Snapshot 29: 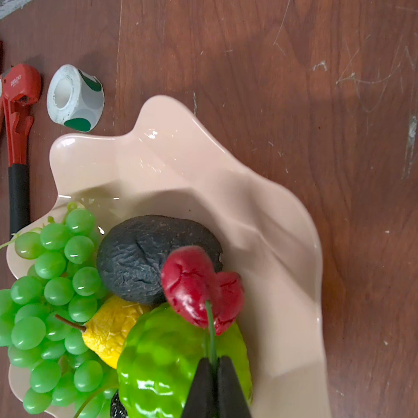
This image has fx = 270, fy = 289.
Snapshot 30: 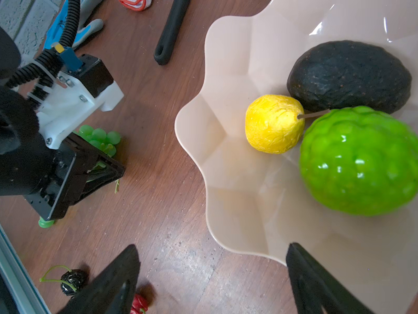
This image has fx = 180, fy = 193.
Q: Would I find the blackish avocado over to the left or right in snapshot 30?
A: right
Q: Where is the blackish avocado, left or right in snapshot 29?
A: left
